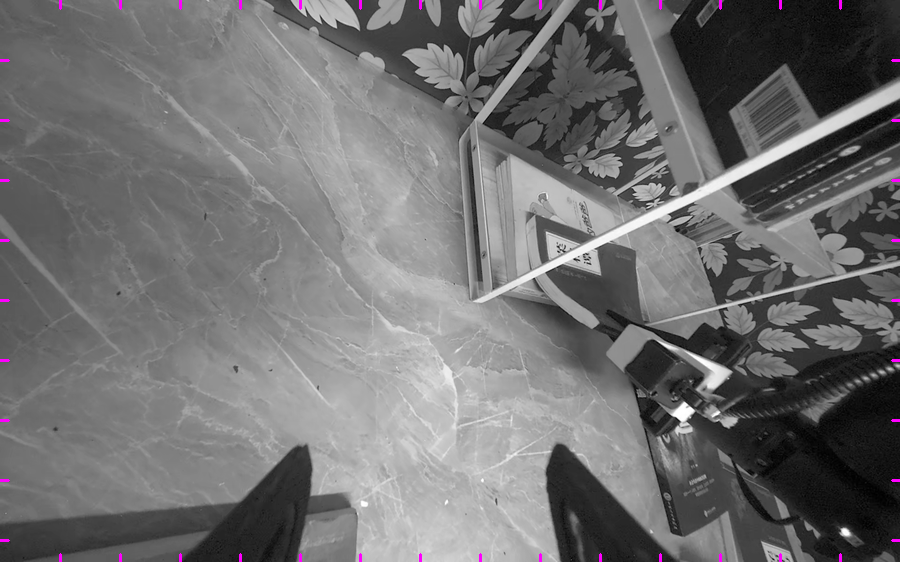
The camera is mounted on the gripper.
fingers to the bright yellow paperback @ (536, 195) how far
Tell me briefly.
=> Measured at the fingertips, my distance to the bright yellow paperback @ (536, 195) is 12.6 inches.
